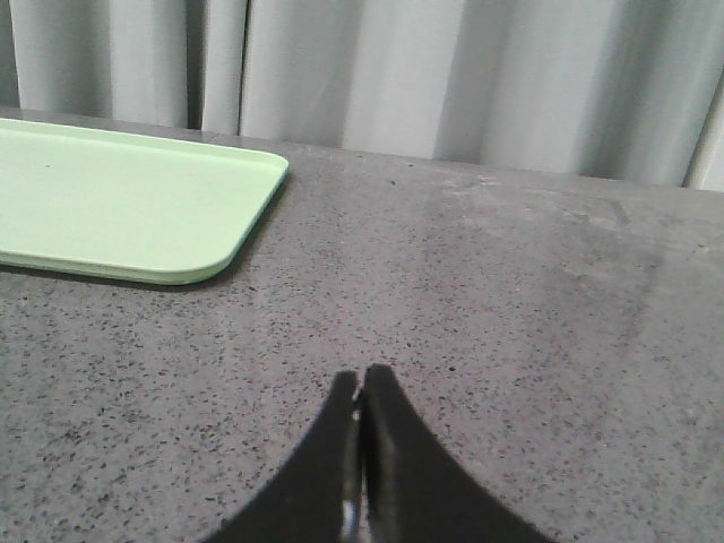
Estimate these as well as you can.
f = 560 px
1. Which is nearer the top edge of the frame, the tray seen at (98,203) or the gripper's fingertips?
the tray seen at (98,203)
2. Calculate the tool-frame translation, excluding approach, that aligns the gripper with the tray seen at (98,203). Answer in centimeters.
19.6 cm left, 3.6 cm down
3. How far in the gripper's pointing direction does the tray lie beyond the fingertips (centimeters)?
30.1 cm
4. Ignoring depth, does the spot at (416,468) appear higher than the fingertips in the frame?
no
